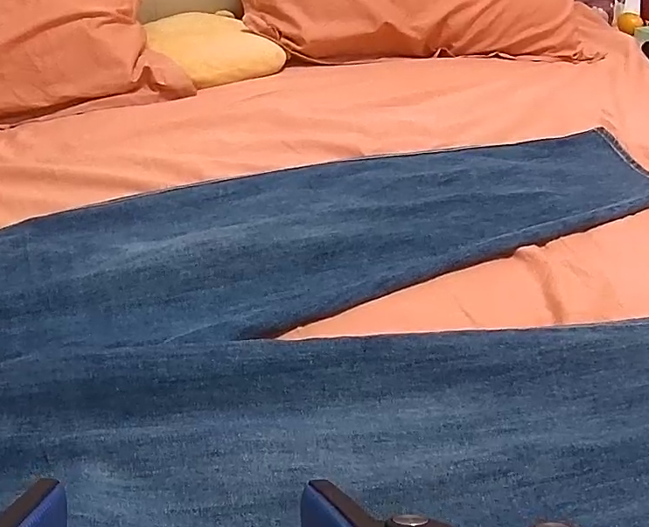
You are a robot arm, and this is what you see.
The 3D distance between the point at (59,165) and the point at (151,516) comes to twenty inches.
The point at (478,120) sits thirty-two inches from the camera.
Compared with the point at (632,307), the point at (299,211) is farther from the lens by three inches.
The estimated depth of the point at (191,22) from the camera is thirty-nine inches.
